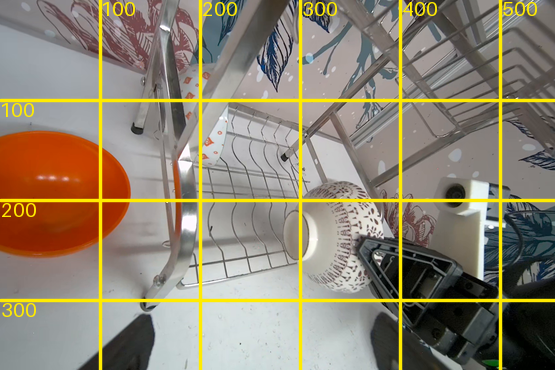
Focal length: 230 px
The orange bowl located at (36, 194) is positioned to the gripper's left.
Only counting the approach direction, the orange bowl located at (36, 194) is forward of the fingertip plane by 13.1 cm.
